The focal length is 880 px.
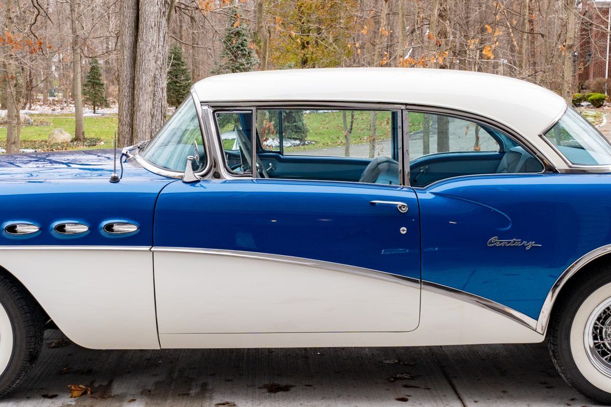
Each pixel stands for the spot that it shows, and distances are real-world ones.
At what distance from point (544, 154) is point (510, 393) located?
1.29m

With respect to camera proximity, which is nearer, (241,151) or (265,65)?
(241,151)

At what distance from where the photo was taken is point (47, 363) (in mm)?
5279

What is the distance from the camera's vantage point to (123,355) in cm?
543

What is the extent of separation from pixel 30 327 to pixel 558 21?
2334cm

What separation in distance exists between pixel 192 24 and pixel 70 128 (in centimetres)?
2403

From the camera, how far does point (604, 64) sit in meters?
42.1

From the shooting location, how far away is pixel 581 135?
14.8 ft

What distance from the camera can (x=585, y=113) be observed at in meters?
34.1

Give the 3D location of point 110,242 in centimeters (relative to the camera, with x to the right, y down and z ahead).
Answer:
(-94, 19, 430)

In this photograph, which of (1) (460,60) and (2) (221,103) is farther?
(1) (460,60)

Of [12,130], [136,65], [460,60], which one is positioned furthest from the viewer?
[12,130]

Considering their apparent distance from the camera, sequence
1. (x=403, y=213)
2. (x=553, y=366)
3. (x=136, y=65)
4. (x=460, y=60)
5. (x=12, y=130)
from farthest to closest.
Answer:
(x=12, y=130)
(x=460, y=60)
(x=136, y=65)
(x=553, y=366)
(x=403, y=213)

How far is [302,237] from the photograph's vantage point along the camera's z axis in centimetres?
423

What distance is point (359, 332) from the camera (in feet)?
14.1

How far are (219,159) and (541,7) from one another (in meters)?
17.3

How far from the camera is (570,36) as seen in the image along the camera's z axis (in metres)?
12.8

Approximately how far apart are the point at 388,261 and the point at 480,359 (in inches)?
54.8

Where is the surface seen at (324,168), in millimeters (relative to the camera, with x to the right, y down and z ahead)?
(107, -189, 4823)

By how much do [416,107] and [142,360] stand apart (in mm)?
2278

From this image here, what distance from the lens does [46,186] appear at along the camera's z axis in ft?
14.5

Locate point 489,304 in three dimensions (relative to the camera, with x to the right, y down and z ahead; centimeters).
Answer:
(90, 49, 426)

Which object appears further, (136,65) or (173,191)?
(136,65)
